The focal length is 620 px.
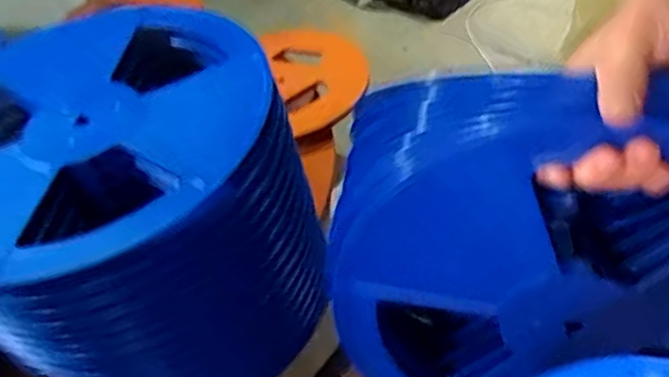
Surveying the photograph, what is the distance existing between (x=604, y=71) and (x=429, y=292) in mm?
188

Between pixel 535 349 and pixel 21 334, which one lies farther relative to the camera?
pixel 21 334

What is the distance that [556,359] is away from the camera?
420 mm

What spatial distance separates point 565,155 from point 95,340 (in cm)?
38.7

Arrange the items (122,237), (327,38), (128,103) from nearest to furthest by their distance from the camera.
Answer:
(122,237) < (128,103) < (327,38)

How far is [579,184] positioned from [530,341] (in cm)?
14.3

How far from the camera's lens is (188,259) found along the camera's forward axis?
504mm

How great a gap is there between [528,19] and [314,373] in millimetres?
1251

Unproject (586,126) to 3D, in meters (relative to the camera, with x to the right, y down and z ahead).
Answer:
(0.136, -0.033, 0.320)

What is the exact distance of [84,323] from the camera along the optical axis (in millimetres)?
497

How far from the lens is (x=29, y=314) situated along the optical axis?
0.486m

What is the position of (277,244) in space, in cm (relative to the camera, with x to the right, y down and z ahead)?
(-4.9, 5.1, 57.1)

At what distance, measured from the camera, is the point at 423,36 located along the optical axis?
6.057 ft

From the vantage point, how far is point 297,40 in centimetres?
104.9

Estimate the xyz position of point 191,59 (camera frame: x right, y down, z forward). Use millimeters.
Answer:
(-139, -128, 646)

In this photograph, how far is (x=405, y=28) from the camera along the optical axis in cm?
183.7

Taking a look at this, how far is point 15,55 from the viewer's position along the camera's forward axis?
631 millimetres

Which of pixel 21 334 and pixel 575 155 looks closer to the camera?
pixel 575 155

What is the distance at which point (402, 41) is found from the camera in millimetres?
1833

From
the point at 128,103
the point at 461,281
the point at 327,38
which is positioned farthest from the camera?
the point at 327,38

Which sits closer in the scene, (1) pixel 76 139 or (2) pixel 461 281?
(2) pixel 461 281

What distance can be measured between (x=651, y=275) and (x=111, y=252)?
36.2 cm

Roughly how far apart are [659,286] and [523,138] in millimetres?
134
